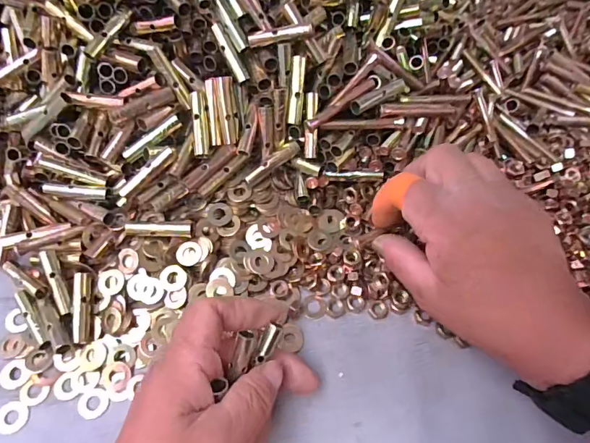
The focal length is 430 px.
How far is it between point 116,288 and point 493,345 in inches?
8.84

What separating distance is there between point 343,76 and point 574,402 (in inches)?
9.06

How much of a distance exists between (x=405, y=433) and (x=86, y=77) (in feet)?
1.016

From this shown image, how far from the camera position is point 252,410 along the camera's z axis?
7.90 inches

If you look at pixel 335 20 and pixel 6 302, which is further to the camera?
pixel 335 20

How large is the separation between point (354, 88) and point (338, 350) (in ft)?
0.566

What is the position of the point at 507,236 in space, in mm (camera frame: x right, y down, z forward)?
(108, 8, 219)

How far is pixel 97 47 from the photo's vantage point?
27.9 centimetres

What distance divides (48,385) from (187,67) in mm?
219

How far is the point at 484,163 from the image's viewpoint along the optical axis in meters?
0.263

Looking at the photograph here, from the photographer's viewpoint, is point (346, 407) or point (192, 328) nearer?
point (192, 328)

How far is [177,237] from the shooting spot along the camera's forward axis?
0.281 metres

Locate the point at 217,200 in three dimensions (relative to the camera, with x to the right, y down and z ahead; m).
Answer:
(-0.054, -0.015, 0.296)

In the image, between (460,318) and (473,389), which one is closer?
(460,318)

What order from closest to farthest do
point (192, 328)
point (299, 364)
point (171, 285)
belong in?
point (192, 328), point (299, 364), point (171, 285)

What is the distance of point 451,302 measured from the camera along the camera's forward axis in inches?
9.14

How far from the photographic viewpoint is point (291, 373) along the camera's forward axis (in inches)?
9.47

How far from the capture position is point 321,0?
12.02 inches

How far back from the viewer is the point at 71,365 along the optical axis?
0.856ft

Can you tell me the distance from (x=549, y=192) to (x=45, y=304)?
35.5 cm

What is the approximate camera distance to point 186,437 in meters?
0.178

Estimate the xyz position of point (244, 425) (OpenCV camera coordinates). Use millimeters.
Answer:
(-23, 92, 193)

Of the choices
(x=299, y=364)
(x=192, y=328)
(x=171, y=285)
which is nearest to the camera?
(x=192, y=328)
